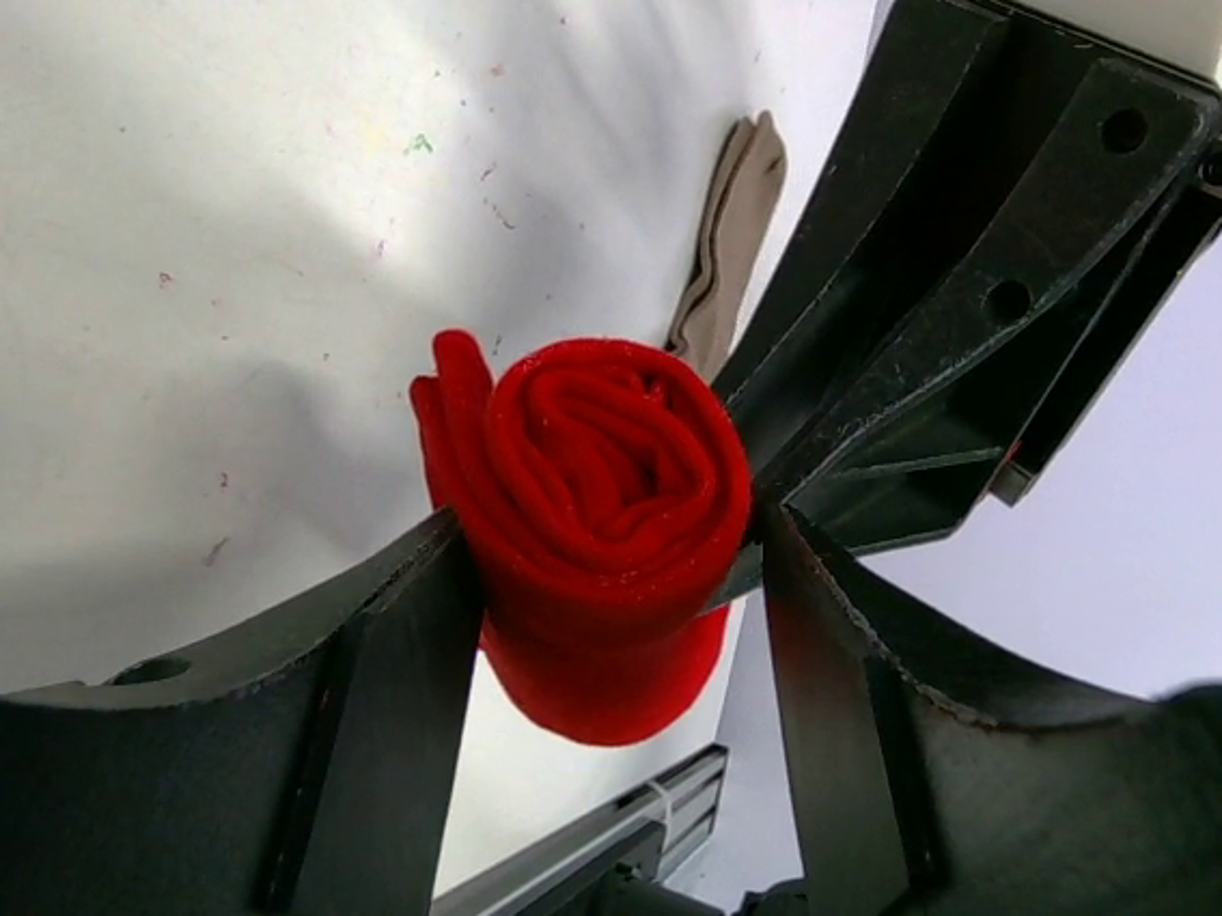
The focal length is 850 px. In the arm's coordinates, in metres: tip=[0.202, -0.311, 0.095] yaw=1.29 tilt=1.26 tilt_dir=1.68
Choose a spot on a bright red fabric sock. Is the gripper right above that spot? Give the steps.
Bright red fabric sock: at (589, 473)
Where the gripper would land: (249, 432)
Gap right in the image ≈ -0.021 m, after correcting for the viewing angle (in raw pixels, the point is right of the landing spot)
Gap up in the image ≈ 0.023 m, after correcting for the viewing angle (in raw pixels, the point is below the landing spot)
Image right, in the arm's axes = (cos(yaw), sin(yaw)) = (cos(1.29), sin(1.29)) = (0.277, 0.961)
Image up, in the arm's axes = (-sin(yaw), cos(yaw)) = (-0.961, 0.277)
Move = gap right × image right + gap up × image up = -0.021 × (0.277, 0.961) + 0.023 × (-0.961, 0.277) = (-0.028, -0.014) m
Target = tip + move = (0.202, -0.311) + (-0.028, -0.014) = (0.174, -0.325) m
Distance to move = √((-0.028)² + (-0.014)²) = 0.031 m
Lined up (within 0.02 m)? 0.031 ≥ 0.02, so no
